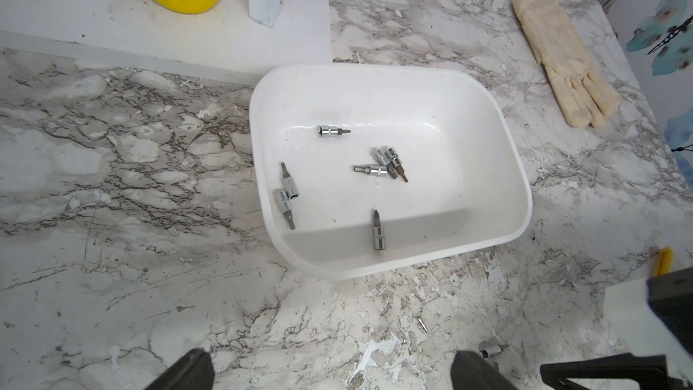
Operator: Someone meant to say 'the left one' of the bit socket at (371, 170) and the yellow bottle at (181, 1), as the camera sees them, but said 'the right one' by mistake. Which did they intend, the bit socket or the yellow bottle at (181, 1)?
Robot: the yellow bottle
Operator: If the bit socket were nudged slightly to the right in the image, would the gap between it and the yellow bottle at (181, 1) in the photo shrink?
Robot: no
